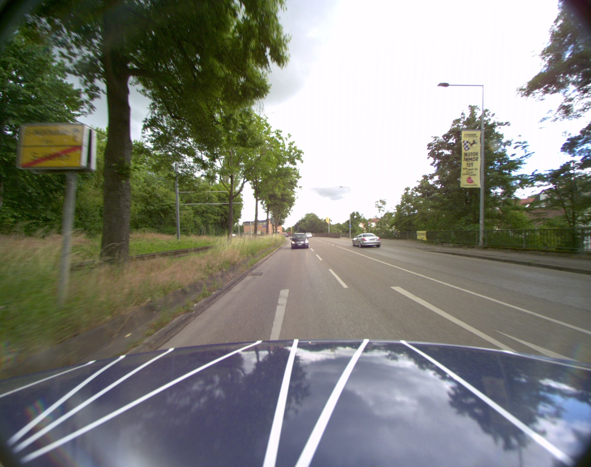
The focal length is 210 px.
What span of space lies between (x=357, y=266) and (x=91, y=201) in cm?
2328

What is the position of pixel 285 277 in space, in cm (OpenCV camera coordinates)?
(-42, 160, 801)

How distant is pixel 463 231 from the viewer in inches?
619

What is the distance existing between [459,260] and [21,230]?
25.8 meters

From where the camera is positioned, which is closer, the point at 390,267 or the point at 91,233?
the point at 390,267

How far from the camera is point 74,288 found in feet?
10.3

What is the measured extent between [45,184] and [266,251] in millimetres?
15069

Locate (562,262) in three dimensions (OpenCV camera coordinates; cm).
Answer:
(1055, 105, 823)

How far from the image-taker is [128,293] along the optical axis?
11.6 ft

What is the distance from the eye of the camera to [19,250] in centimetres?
1175

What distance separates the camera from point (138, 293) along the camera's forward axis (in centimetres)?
349

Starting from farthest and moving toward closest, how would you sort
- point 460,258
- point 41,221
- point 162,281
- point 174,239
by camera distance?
point 174,239, point 41,221, point 460,258, point 162,281

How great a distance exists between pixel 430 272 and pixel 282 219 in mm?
43947

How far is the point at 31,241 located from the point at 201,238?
23.7 m

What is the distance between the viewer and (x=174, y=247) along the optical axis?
24.3 metres

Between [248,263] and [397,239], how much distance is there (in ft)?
86.7

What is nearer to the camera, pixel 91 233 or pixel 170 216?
pixel 91 233

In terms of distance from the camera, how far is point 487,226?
637 inches

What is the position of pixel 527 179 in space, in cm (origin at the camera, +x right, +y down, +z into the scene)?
(1441, -354, 1298)

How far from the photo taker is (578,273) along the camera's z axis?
6350 millimetres

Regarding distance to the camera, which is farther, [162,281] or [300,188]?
[300,188]

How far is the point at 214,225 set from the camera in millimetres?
45320

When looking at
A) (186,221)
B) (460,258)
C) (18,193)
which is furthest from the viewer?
(186,221)
